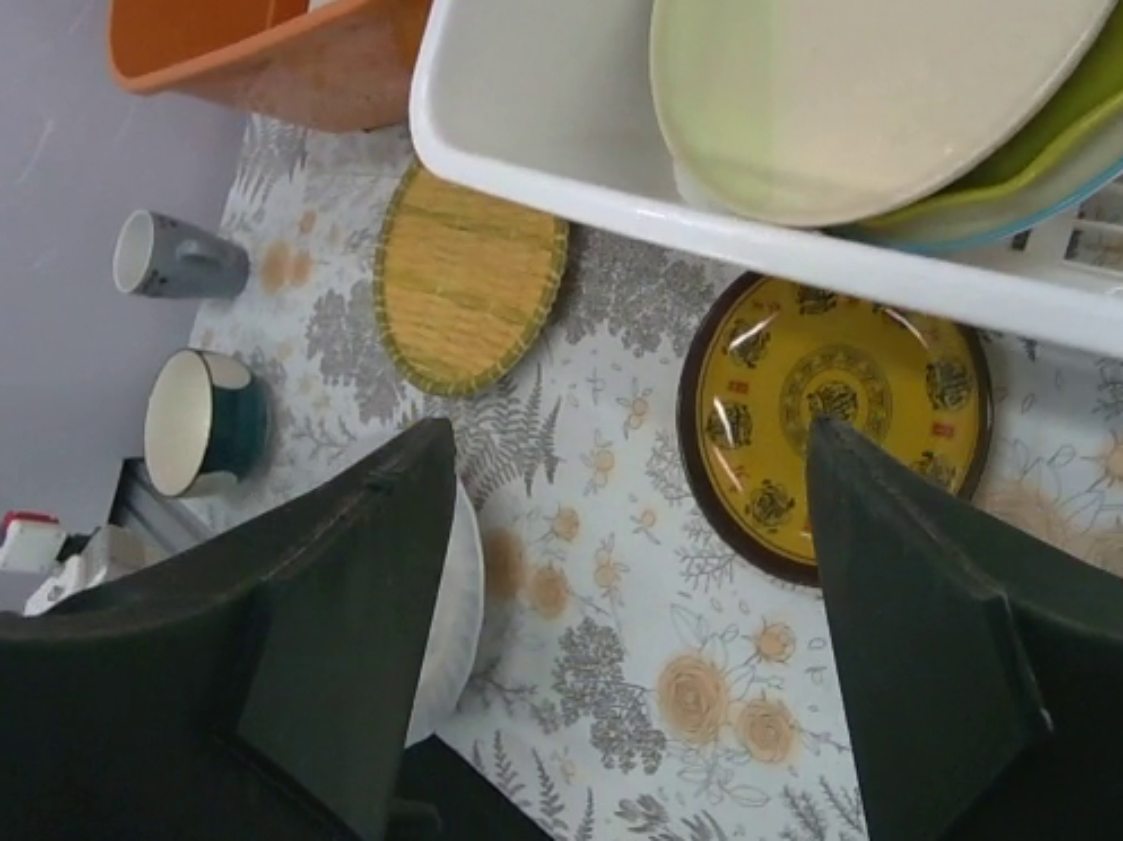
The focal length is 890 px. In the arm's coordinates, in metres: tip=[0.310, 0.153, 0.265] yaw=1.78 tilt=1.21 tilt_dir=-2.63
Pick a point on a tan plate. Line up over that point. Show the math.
Tan plate: pixel (468, 261)
Where the gripper would land: (1049, 490)
Offset right in the image ≈ -0.330 m
Offset up in the image ≈ 0.153 m
Image right, in the arm's axes = (cos(yaw), sin(yaw)) = (cos(1.78), sin(1.78)) = (-0.208, 0.978)
Image up, in the arm's axes = (-sin(yaw), cos(yaw)) = (-0.978, -0.208)
Move = offset right × image right + offset up × image up = -0.330 × (-0.208, 0.978) + 0.153 × (-0.978, -0.208) = (-0.081, -0.355) m
New position = tip + move = (0.310, 0.153) + (-0.081, -0.355) = (0.229, -0.202) m
Distance to move = √((-0.081)² + (-0.355)²) = 0.364 m
Lined up before moving (within 0.02 m)? 0.364 ≥ 0.02, so no
